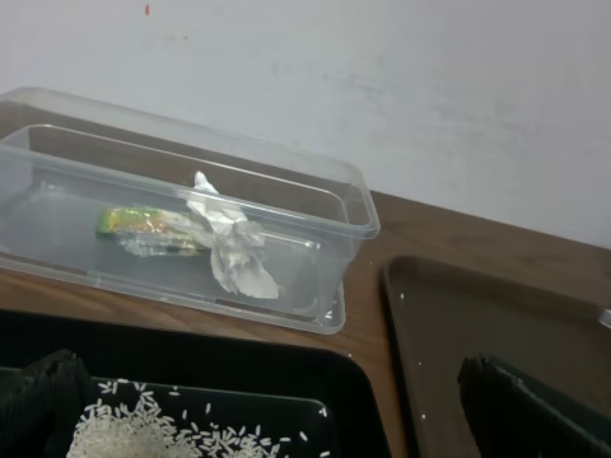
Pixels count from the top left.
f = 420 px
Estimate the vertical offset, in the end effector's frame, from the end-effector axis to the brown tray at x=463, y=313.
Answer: You'd move 7.3 inches down.
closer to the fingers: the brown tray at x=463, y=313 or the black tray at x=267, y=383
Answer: Pretty sure it's the black tray.
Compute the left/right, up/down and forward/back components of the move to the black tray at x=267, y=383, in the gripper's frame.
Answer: Shift 0.1 inches left, 5.6 inches down and 5.2 inches forward.
